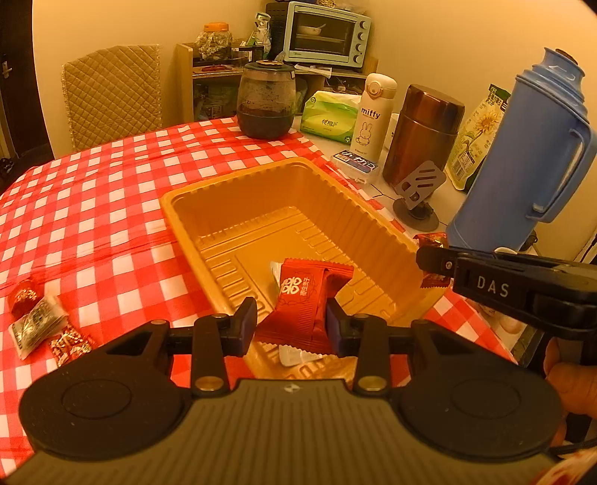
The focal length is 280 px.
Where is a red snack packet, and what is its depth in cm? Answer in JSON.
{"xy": [297, 319], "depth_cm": 13.9}
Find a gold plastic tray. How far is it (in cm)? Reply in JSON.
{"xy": [235, 223], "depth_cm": 36.5}
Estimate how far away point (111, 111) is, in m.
0.879
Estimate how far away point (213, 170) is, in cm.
46.1
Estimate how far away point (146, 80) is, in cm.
89.2
